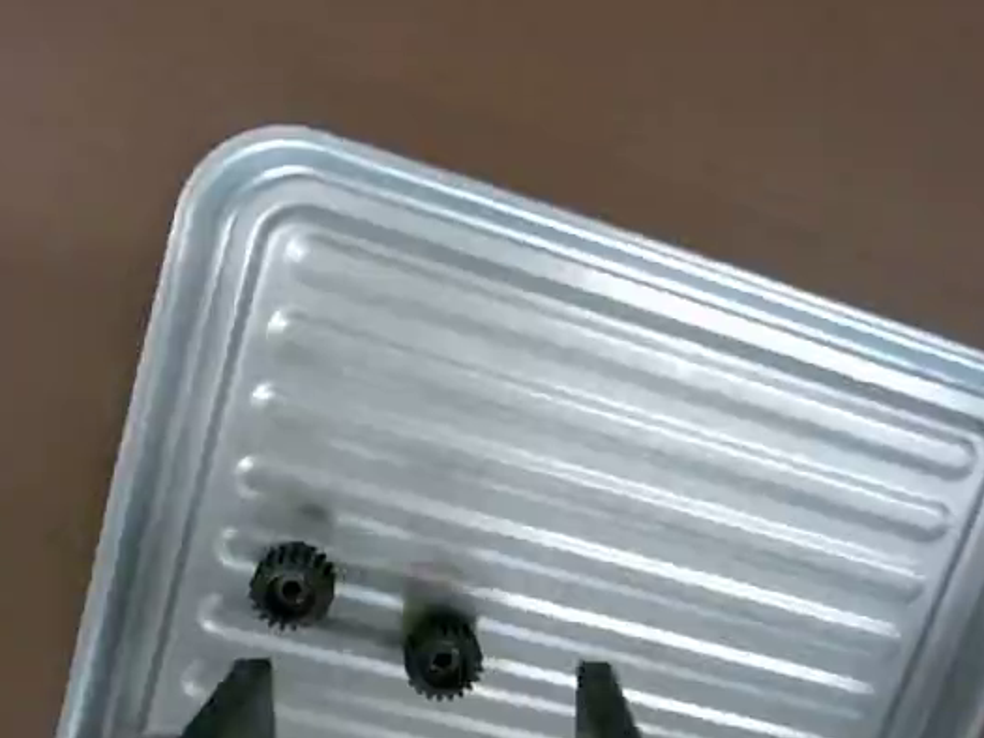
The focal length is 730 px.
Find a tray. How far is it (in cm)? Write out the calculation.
Pixel: (651, 461)
Opposite edges: (119, 454), (981, 730)
Span in pixels = √((981 - 119)² + (730 - 454)²) = 905 px
Physical span ≈ 25.5 cm
Distance = focal length · physical span / span in pixels = 730 · 25.5 / 905 = 20.6 cm
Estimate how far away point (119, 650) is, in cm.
19.3
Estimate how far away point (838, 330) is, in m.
0.195
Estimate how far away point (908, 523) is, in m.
0.212
